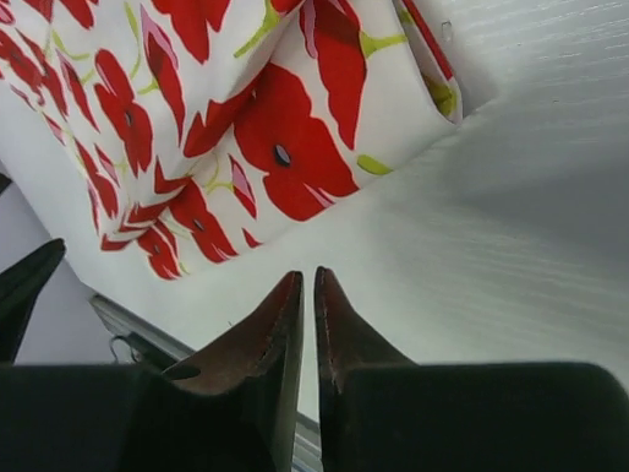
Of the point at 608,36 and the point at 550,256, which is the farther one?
the point at 550,256

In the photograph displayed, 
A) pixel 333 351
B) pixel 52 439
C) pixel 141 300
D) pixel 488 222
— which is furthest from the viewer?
pixel 141 300

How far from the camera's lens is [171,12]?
165 mm

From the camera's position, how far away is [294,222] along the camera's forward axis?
0.700 ft

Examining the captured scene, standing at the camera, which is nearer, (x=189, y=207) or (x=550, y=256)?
(x=550, y=256)

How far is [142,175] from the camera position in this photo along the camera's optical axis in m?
0.26

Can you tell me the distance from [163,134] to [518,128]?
15.7 cm

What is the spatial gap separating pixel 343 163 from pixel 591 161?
74mm

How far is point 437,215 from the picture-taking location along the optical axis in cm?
15.1

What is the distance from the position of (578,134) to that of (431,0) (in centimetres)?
4.7

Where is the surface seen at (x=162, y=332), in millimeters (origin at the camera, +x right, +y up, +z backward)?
(-189, -119, -609)

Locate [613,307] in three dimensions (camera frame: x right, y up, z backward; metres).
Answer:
(0.078, -0.019, -0.124)

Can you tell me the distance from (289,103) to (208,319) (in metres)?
0.28

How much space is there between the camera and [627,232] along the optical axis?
0.362 feet

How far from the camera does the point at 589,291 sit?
0.13 meters

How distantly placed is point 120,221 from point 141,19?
190mm

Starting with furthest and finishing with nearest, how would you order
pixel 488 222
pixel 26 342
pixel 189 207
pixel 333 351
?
pixel 26 342 > pixel 189 207 > pixel 488 222 > pixel 333 351

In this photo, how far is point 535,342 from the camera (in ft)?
0.50

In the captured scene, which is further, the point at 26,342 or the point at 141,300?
the point at 26,342

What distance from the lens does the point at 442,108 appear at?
4.88 inches

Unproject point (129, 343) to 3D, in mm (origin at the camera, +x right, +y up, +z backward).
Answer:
(-283, -164, -751)

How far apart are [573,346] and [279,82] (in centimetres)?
12.3

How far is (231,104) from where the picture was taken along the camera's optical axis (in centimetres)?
16.9
